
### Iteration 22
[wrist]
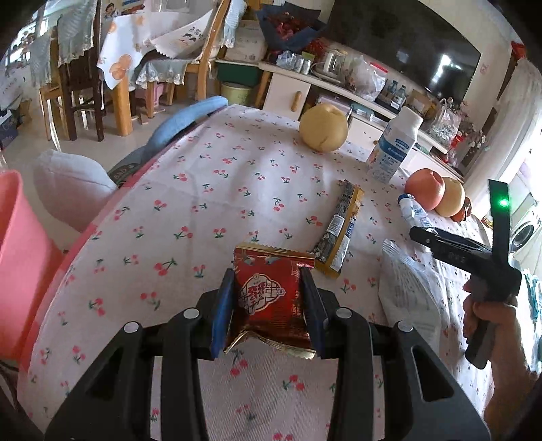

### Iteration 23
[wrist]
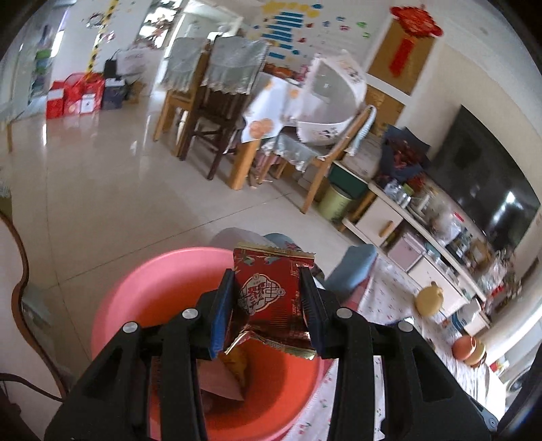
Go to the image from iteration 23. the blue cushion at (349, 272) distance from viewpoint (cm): 40.0
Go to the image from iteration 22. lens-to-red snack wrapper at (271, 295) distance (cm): 9.8
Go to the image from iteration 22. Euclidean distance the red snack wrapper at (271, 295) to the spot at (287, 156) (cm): 22.8
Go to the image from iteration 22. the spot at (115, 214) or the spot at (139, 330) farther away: spot at (115, 214)
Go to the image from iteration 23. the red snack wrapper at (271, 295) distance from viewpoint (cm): 10.0
